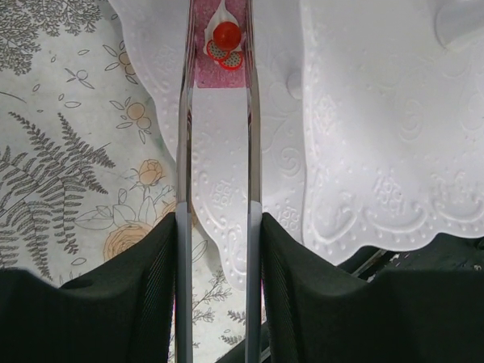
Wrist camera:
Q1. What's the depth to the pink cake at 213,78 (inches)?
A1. around 6.4in

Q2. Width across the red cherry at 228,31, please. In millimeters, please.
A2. around 12mm

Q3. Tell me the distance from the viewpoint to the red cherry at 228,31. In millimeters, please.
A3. around 146mm

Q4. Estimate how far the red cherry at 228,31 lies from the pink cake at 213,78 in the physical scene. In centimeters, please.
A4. around 2.3cm

